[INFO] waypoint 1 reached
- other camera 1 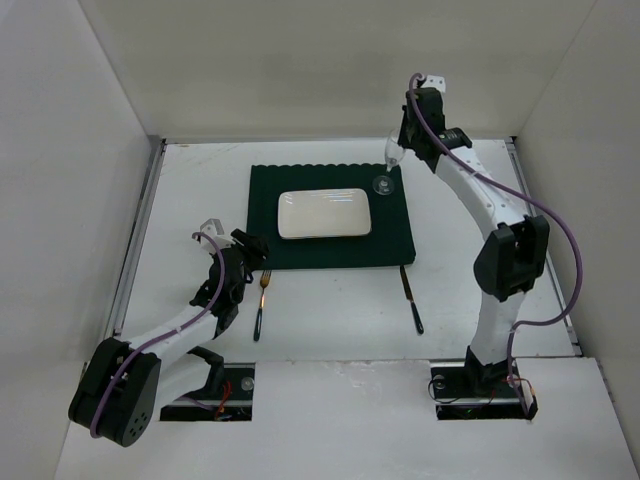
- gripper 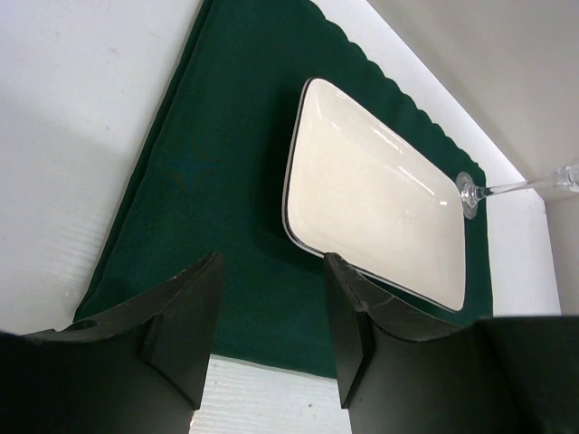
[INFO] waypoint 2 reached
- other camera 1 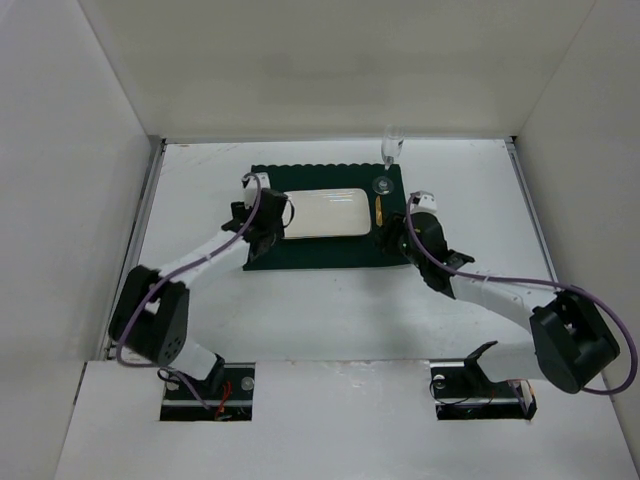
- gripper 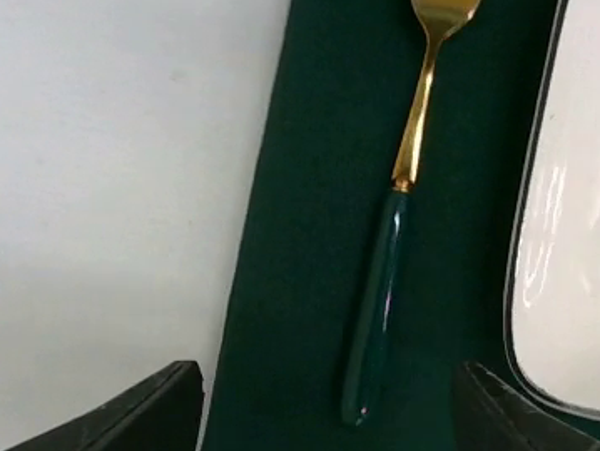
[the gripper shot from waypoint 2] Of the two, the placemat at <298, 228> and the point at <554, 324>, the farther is the placemat at <298, 228>.
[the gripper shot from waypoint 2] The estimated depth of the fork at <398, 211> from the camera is 22.6 cm.
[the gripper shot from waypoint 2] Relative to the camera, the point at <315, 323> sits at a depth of 22.8 cm.
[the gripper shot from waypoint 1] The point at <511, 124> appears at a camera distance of 64.4 cm.
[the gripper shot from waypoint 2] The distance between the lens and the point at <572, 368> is 19.5 cm.
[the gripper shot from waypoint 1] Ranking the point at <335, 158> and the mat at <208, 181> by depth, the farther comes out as the point at <335, 158>.
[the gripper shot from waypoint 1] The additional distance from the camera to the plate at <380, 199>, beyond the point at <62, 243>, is 16.3 cm.
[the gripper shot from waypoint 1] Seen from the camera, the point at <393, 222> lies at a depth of 35.0 cm.
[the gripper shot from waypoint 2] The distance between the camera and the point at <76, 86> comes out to 26.2 cm.
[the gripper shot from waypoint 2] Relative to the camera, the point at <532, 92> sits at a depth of 22.7 cm.
